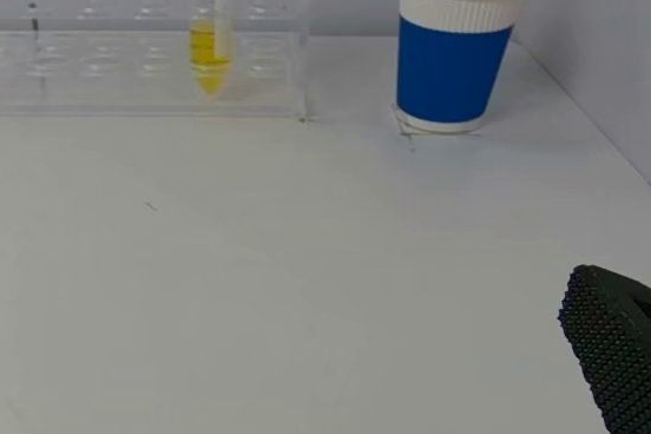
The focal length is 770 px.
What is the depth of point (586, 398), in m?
0.309
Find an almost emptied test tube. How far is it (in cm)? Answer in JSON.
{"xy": [205, 52], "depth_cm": 50.1}
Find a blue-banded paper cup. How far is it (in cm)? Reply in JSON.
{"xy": [458, 22], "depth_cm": 45.0}
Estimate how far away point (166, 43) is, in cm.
63.4
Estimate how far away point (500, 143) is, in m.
0.493
